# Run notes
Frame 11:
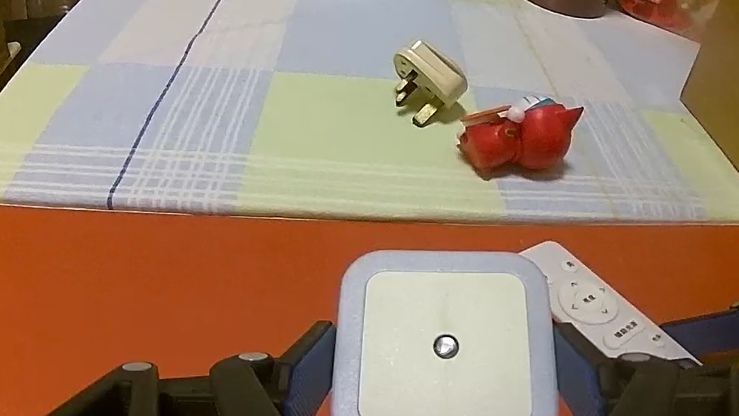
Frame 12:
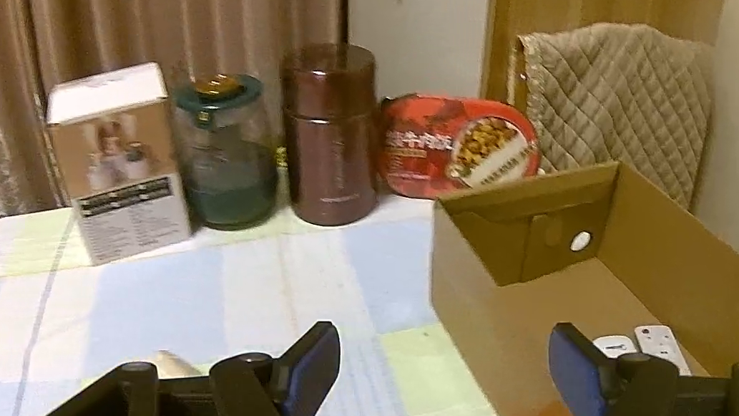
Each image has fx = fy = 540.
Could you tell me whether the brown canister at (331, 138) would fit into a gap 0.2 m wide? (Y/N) Y.
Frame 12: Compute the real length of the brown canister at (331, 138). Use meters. Approx. 0.213 m.
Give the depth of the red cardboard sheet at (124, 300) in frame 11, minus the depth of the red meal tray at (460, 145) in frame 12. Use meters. -0.450 m.
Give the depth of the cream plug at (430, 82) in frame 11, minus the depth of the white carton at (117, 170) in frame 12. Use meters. -0.155 m.
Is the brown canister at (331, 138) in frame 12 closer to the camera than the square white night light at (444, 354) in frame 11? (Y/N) N.
